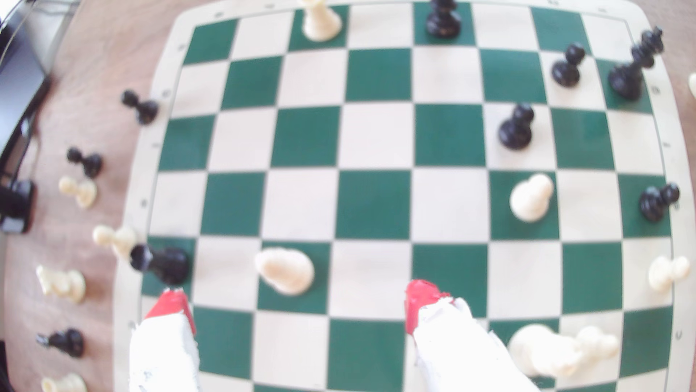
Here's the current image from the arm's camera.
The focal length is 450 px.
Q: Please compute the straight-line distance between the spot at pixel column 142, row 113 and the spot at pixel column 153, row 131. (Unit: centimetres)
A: About 1.5 cm.
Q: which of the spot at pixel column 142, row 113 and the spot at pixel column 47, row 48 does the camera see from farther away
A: The spot at pixel column 47, row 48.
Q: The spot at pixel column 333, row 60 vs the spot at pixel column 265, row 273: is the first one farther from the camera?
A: Yes.
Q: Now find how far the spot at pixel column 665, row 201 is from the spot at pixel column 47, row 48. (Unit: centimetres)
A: About 53.4 cm.
